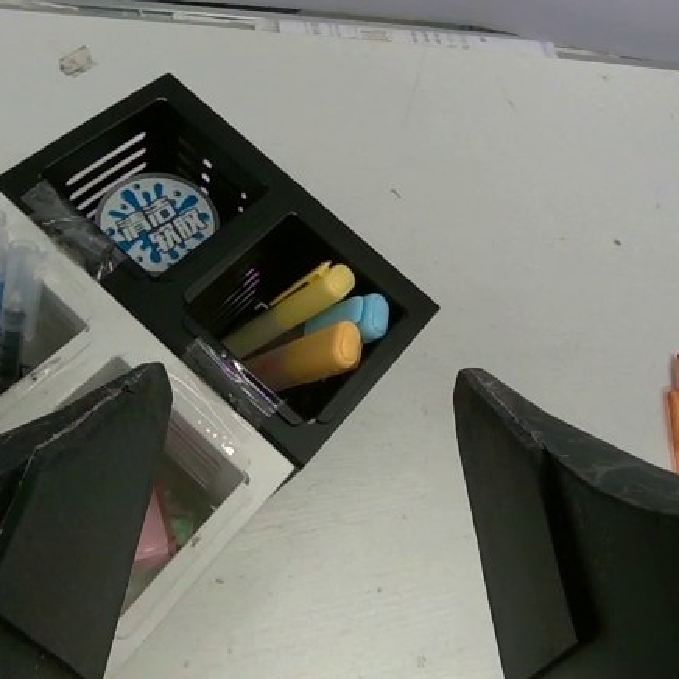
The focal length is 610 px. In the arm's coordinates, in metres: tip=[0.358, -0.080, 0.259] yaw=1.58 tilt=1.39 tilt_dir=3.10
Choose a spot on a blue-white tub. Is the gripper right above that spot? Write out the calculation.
Blue-white tub: pixel (161, 223)
Going straight down, the gripper lands at: (243, 481)
Offset right in the picture ≈ -0.050 m
Offset up in the picture ≈ 0.136 m
Picture right, in the arm's axes = (cos(yaw), sin(yaw)) = (cos(1.58), sin(1.58)) = (-0.009, 1.000)
Picture up, in the arm's axes = (-sin(yaw), cos(yaw)) = (-1.000, -0.009)
Move = offset right × picture right + offset up × picture up = -0.050 × (-0.009, 1.000) + 0.136 × (-1.000, -0.009) = (-0.136, -0.051) m
New position = tip + move = (0.358, -0.080) + (-0.136, -0.051) = (0.222, -0.131) m
Length of the move = √((-0.136)² + (-0.051)²) = 0.145 m
Lined up (within 0.02 m)? 0.145 ≥ 0.02, so no
